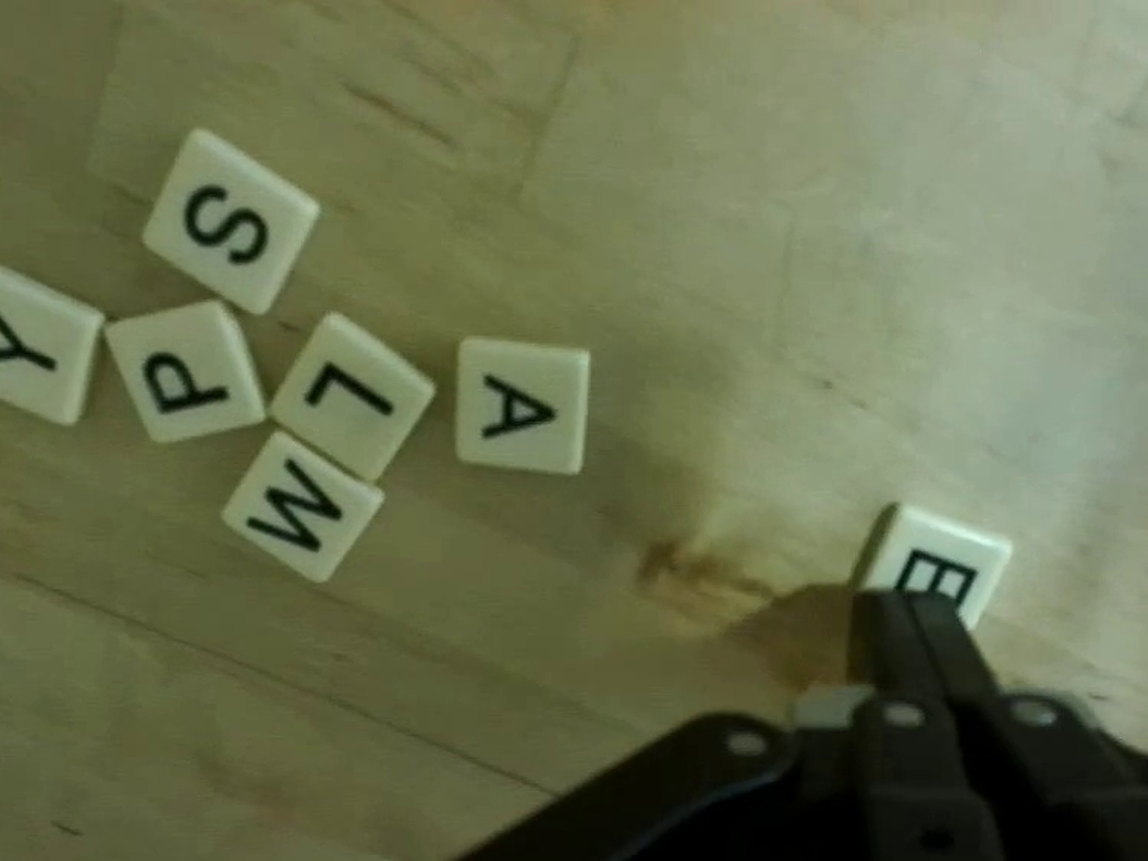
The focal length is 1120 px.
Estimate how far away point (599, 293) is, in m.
0.16
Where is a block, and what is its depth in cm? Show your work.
Location: (234, 216)
Endpoints: (195, 278), (262, 167)
Span in pixels = √((262 - 195)² + (278 - 167)²) = 130 px
Physical span ≈ 1.9 cm
Depth = focal length × physical span / span in pixels = 1120 × 1.9 / 130 = 16.4 cm
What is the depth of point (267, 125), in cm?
15.4
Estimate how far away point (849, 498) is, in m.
0.17
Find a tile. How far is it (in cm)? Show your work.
Location: (179, 348)
Endpoints: (166, 312), (207, 433)
Span in pixels = √((207 - 166)² + (433 - 312)²) = 128 px
Physical span ≈ 1.8 cm
Depth = focal length × physical span / span in pixels = 1120 × 1.8 / 128 = 15.8 cm
